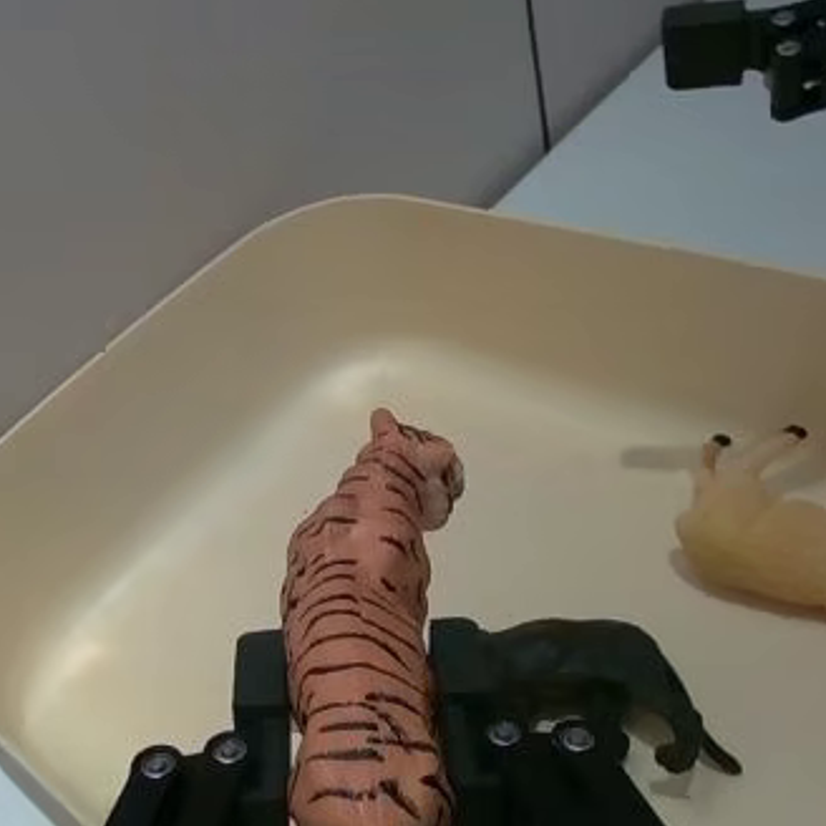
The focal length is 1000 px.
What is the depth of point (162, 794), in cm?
14.1
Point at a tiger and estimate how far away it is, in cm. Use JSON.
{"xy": [366, 625], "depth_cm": 15.8}
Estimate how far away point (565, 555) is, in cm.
33.5
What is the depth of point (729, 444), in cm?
31.8
